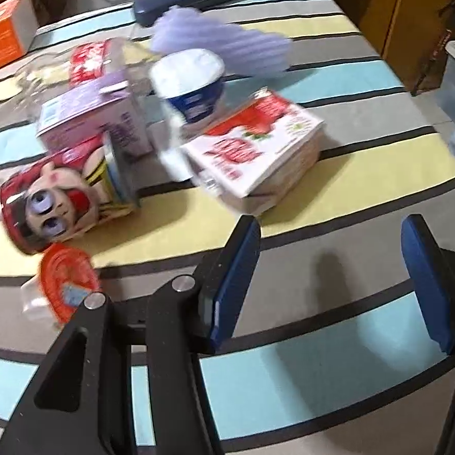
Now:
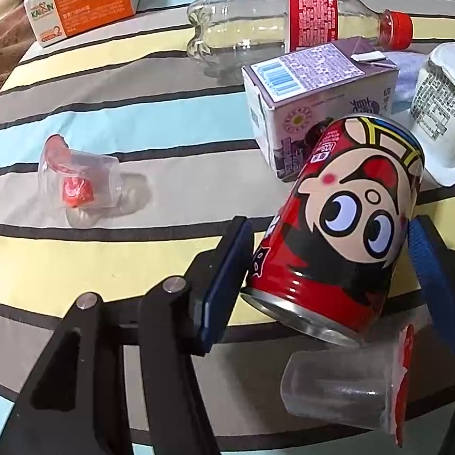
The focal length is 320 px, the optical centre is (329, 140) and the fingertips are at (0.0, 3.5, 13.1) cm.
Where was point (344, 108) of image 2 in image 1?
[93, 130]
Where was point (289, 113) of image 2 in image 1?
[50, 138]
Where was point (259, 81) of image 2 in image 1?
[40, 116]
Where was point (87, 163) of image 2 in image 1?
out of view
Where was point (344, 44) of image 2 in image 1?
[108, 77]
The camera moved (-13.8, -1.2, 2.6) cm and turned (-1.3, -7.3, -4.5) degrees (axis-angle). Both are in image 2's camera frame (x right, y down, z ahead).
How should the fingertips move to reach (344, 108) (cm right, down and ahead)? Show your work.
Match in image 1: (93, 130)
Lens distortion: too large to triangulate
Depth ≈ 15.2 cm
Right of the camera = (x - centre x) * depth / focal length = (344 - 329) * 15.2 / 320 = 0.7 cm
Down from the camera = (y - centre y) * depth / focal length = (108 - 140) * 15.2 / 320 = -1.5 cm
From the fingertips = (right, down, depth) - fingertips = (0.7, -1.5, 15.2) - (0.0, 3.5, 13.1) = (0.7, -5.0, 2.1) cm
Between the fingers? no
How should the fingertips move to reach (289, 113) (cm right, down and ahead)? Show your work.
Match in image 1: (50, 138)
Lens distortion: too large to triangulate
Depth ≈ 13.6 cm
Right of the camera = (x - centre x) * depth / focal length = (289 - 329) * 13.6 / 320 = -1.7 cm
Down from the camera = (y - centre y) * depth / focal length = (113 - 140) * 13.6 / 320 = -1.1 cm
From the fingertips = (right, down, depth) - fingertips = (-1.7, -1.1, 13.6) - (0.0, 3.5, 13.1) = (-1.7, -4.6, 0.5) cm
Between the fingers? no
